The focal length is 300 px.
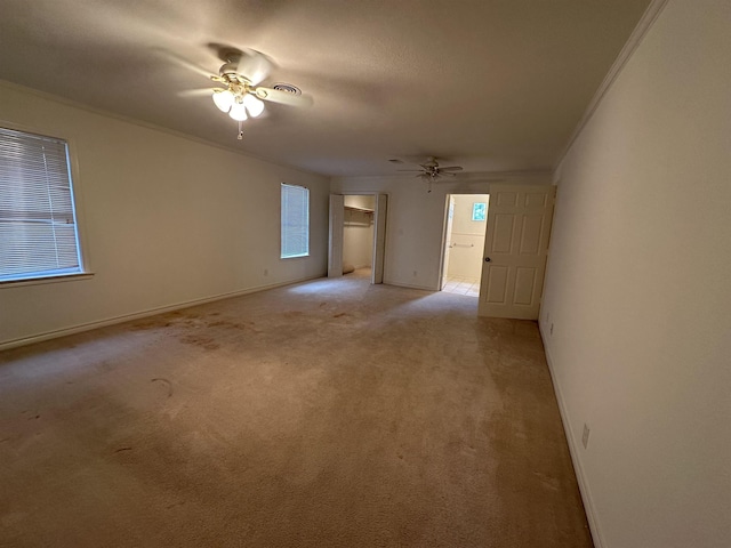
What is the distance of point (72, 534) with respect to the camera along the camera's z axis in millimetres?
1252

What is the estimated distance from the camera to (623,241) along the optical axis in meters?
1.44

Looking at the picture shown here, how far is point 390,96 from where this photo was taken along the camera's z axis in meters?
2.48

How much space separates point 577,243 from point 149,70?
361 cm

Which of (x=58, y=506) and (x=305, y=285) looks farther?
(x=305, y=285)

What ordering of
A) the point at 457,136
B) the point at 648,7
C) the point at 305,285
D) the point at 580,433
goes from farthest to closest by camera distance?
the point at 305,285 → the point at 457,136 → the point at 580,433 → the point at 648,7

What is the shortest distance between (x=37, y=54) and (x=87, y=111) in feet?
3.74

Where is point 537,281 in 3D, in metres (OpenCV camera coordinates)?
(2.57, 0.11, 4.45)

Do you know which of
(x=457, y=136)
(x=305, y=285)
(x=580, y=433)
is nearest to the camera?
(x=580, y=433)

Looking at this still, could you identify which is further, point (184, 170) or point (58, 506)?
point (184, 170)

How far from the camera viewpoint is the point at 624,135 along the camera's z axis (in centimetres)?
160

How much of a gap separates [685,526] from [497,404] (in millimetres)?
1605

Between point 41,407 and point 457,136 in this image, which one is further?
point 457,136

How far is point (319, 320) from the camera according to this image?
13.3 ft

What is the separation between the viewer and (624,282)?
1.36m

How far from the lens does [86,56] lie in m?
2.10

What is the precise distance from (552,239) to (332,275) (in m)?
4.58

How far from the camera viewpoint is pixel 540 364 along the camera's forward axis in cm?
302

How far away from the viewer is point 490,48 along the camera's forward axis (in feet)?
5.82

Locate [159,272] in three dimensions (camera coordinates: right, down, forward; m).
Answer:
(-2.72, -0.02, 3.94)

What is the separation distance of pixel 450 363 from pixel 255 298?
11.2 feet

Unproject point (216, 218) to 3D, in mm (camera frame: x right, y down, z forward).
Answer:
(-2275, -846, 4551)

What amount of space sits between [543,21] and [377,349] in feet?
9.21
